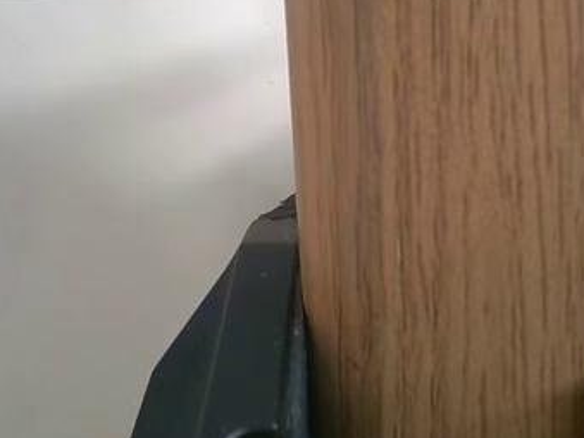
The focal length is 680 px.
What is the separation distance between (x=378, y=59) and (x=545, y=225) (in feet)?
0.072

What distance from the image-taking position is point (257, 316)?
0.070 meters

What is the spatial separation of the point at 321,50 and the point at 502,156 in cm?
1.9

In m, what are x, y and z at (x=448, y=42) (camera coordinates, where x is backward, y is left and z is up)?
(-0.059, -0.014, 0.016)

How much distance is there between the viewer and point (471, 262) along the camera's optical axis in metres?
0.063

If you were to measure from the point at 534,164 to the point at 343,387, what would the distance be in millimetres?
28

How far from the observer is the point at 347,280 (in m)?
0.065

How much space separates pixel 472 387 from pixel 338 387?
13 mm

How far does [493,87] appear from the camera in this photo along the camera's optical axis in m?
0.059

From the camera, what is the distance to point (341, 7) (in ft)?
0.199

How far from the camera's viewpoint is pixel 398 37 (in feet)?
0.194

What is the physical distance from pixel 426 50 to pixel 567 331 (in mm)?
30

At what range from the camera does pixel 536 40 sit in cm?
5.9

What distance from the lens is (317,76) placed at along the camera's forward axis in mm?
64

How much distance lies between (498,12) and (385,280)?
0.027 meters

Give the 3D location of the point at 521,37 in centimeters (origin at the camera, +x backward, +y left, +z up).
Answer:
(-5.9, -2.1, 1.6)

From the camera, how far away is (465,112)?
60mm

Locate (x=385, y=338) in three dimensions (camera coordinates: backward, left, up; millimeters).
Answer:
(-65, -9, -11)
